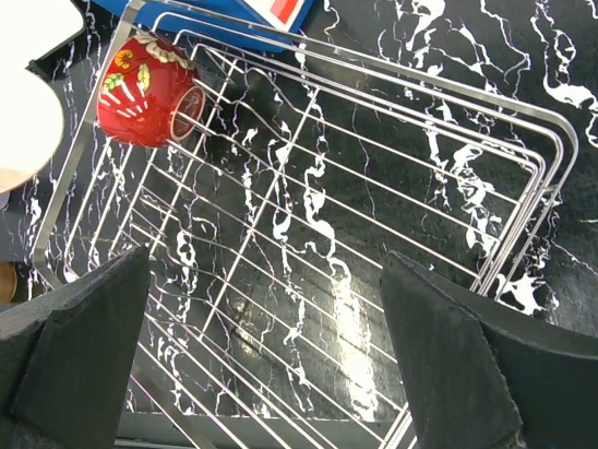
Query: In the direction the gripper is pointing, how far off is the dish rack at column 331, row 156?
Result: 0.217 m
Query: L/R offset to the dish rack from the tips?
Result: 0.065 m to the right
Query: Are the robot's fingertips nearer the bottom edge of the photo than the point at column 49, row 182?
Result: yes
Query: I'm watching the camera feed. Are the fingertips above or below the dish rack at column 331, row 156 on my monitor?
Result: below
